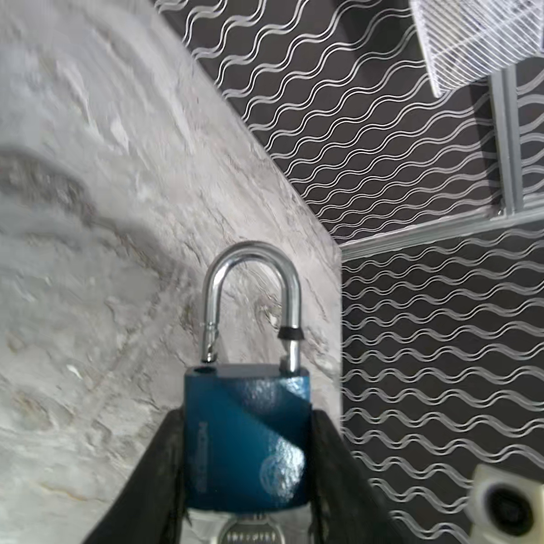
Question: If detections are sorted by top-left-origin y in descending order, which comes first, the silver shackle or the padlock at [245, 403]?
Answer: the padlock

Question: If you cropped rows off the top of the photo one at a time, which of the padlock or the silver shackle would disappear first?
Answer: the silver shackle

